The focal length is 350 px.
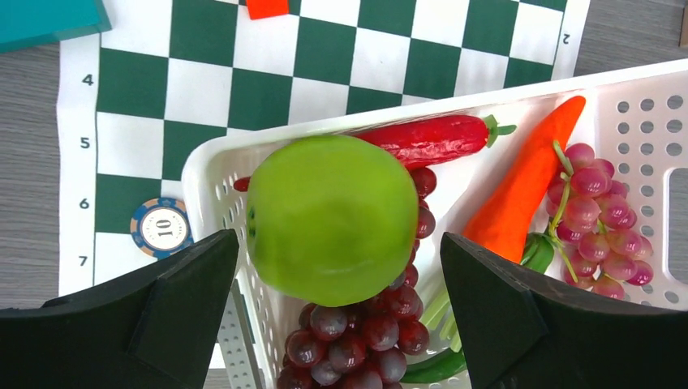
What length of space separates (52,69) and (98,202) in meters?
0.080

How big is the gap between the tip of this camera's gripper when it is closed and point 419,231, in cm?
8.0

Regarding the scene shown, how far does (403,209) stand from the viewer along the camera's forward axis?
0.476ft

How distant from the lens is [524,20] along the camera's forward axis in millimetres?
245

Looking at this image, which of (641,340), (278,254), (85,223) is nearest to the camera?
(641,340)

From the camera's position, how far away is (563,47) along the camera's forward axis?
0.831 feet

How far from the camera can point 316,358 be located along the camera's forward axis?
0.638ft

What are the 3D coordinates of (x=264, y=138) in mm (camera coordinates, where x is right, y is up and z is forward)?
(-33, 23, 146)

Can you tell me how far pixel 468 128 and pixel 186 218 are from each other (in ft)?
0.617

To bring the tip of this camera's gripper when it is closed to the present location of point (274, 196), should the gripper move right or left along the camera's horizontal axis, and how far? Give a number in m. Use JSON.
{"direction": "left", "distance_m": 0.024}

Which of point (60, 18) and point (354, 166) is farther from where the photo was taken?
point (60, 18)

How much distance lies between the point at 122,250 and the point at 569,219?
0.940 ft

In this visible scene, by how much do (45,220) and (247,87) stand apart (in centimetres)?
14.7

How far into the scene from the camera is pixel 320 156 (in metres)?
0.142

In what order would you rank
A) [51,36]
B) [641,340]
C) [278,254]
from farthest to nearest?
1. [51,36]
2. [278,254]
3. [641,340]

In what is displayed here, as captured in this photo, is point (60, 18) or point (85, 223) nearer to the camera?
point (60, 18)

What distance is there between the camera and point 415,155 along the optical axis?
0.220 meters

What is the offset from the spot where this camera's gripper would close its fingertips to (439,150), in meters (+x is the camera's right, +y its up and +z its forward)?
(0.063, 0.046, 0.071)

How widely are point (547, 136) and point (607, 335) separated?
211mm

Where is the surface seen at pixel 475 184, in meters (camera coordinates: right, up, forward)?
(0.097, 0.008, 0.257)

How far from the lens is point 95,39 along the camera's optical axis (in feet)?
0.657

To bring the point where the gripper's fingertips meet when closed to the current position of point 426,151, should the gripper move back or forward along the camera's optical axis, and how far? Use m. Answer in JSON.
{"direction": "forward", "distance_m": 0.070}

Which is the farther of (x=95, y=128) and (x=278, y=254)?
(x=95, y=128)

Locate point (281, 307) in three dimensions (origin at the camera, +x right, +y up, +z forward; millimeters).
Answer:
(-44, -79, 245)

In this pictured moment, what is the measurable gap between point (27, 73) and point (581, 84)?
297 millimetres

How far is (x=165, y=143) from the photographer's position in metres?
0.216

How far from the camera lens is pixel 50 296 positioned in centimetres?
22.0
